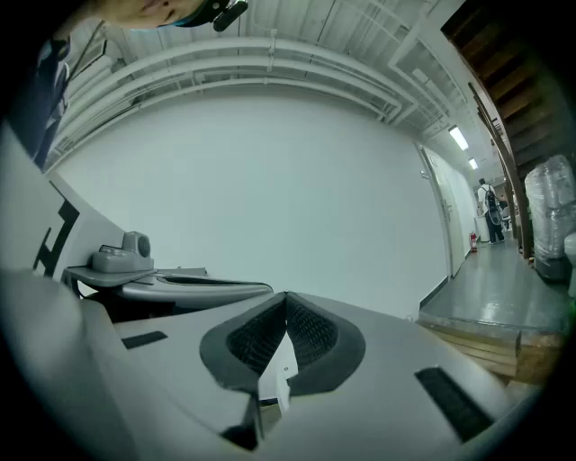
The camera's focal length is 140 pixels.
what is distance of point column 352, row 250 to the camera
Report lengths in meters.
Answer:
Roughly 0.841 m.
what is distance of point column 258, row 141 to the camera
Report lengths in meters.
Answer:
Roughly 0.846 m.
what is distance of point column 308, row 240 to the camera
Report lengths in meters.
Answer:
Roughly 0.783 m.
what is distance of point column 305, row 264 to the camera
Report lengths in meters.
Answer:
Roughly 0.753 m.
